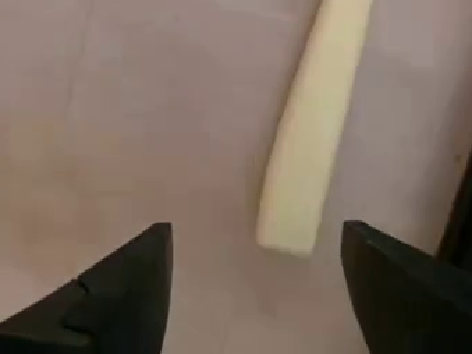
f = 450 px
Prompt: Check whether the pale yellow stick near column 311, row 127 lies right of the TCP. Reply YES or NO.
Response: YES

Prompt: how far do I still have to push forward to be even with the pale yellow stick near column 311, row 127
Round it. Use a full sentence.
Response: Projected onto the approach axis, the distance from the fingertips to the pale yellow stick near column 311, row 127 comes to 0.04 metres.

